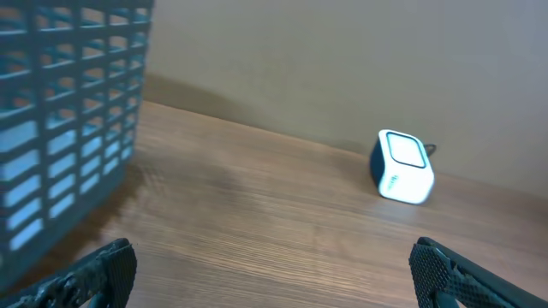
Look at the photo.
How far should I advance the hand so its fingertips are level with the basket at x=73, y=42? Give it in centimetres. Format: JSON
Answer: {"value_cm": 14}
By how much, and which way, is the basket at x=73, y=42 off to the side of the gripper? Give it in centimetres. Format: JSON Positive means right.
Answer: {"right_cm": -14}
